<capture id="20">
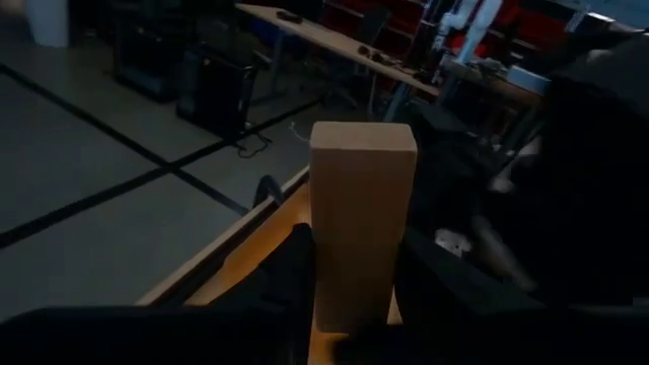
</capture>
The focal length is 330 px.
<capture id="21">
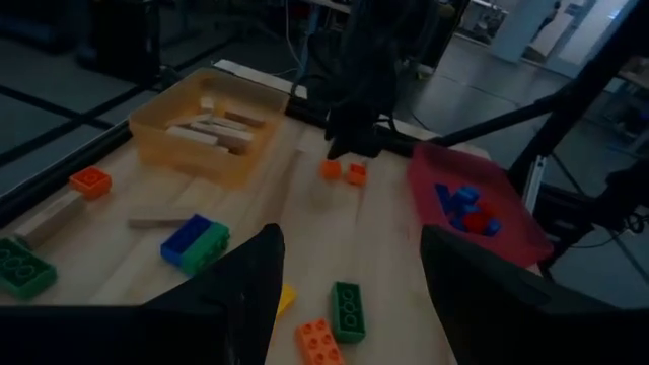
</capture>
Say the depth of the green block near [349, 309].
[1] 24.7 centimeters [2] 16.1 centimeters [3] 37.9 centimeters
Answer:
[3]
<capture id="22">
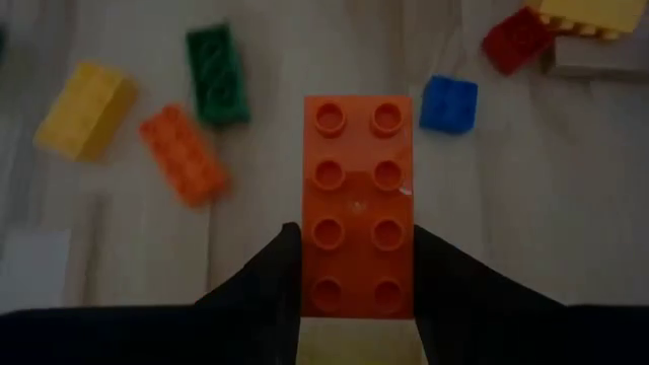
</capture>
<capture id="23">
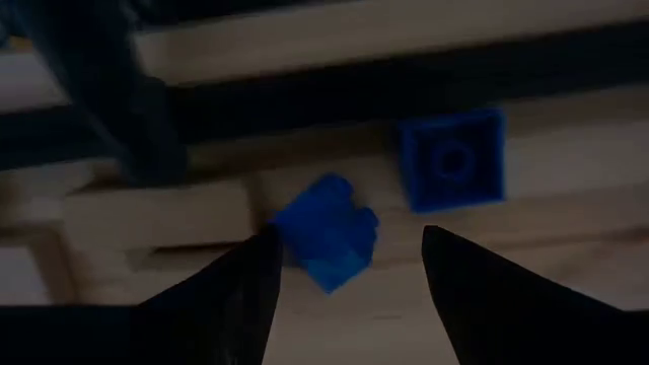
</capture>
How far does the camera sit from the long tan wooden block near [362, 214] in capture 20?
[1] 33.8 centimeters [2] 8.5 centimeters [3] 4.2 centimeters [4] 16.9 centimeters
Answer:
[2]
